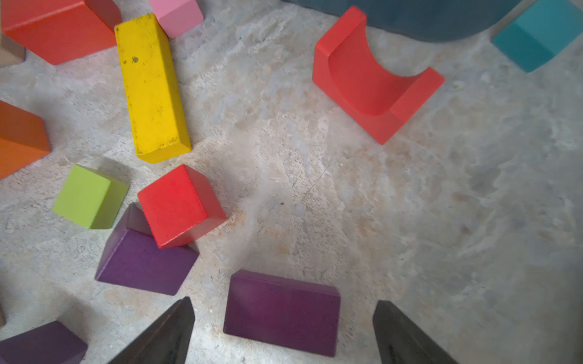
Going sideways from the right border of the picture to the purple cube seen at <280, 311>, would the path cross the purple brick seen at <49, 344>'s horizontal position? no
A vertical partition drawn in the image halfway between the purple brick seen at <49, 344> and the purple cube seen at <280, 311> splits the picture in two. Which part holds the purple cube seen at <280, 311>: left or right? right
